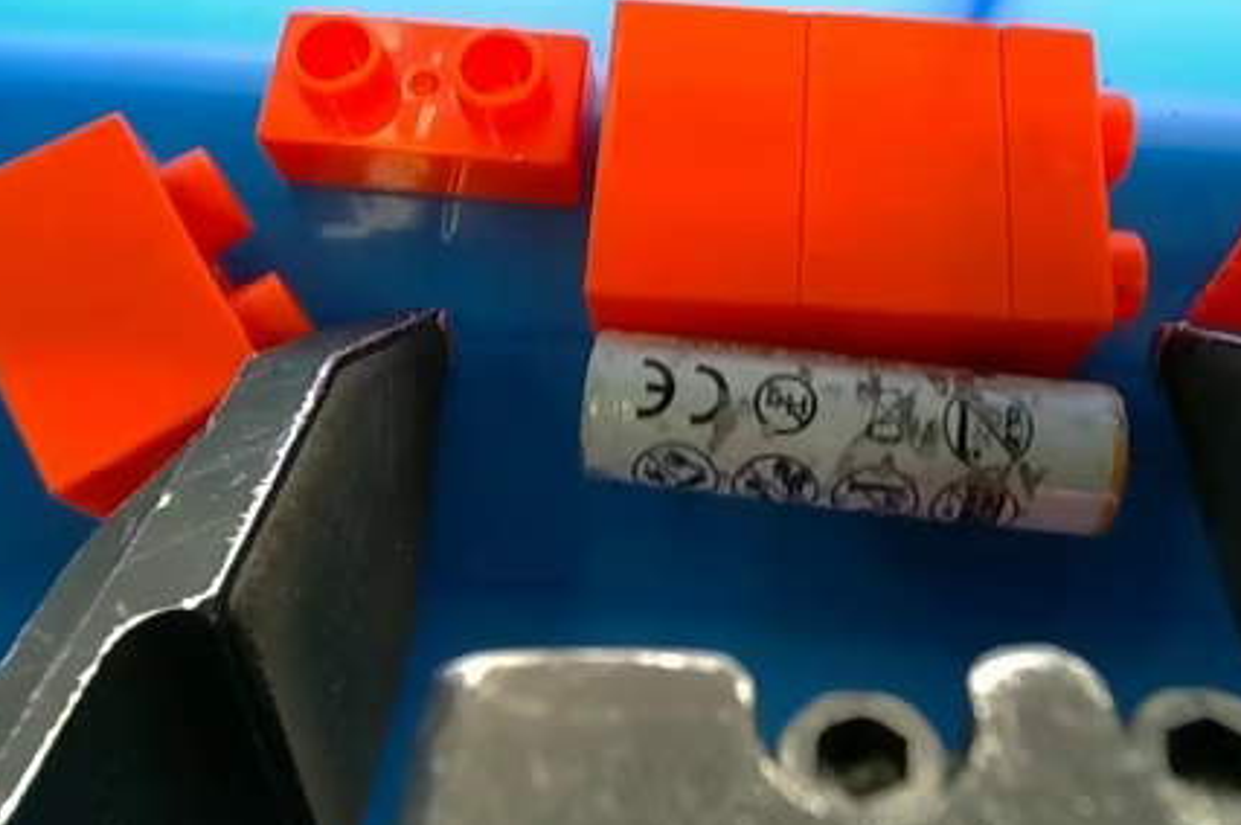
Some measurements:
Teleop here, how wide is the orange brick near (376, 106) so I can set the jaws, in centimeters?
1.6 centimeters
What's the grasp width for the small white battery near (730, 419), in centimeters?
1.2 centimeters
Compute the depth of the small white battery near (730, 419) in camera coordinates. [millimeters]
95 millimeters
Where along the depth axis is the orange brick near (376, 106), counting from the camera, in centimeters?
10.7 centimeters
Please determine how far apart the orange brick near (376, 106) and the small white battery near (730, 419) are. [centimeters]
4.5 centimeters
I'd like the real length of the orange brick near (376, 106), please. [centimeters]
3.0 centimeters
